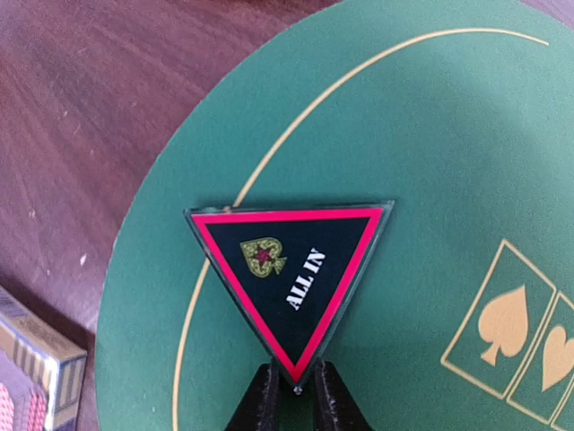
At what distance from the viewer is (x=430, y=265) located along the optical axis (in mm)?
101

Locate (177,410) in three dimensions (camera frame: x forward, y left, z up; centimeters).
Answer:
(9.0, 4.2, -7.3)

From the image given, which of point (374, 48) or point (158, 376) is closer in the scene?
point (158, 376)

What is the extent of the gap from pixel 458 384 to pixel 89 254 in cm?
15.4

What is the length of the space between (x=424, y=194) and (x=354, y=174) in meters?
0.028

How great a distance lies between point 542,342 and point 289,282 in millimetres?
119

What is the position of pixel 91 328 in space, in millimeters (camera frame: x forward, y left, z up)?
(97, 79, -45)

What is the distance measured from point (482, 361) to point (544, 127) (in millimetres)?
118

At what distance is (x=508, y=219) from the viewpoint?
0.345ft

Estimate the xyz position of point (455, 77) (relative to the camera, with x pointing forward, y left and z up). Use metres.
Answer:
(0.117, -0.075, 0.062)

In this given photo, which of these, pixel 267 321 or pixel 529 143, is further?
pixel 529 143

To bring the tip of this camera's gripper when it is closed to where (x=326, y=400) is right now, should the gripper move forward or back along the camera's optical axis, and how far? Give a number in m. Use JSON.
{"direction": "back", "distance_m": 0.022}

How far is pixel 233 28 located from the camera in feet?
0.397

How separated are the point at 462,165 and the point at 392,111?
3.6 cm

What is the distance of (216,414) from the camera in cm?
9.1

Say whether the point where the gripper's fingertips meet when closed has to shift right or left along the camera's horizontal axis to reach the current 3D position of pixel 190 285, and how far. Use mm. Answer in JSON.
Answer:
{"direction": "left", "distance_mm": 36}

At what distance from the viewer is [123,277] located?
99 mm

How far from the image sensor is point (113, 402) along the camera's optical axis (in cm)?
9.0

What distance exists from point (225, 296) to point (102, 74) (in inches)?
4.66

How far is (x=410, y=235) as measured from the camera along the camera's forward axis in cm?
10.3

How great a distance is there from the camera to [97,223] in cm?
10.4

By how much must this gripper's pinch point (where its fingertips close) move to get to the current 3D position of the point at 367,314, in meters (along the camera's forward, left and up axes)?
(0.006, -0.024, 0.020)

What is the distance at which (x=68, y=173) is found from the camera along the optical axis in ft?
0.353

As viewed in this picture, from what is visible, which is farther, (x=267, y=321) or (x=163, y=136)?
(x=163, y=136)

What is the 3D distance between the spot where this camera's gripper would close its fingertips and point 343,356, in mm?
18
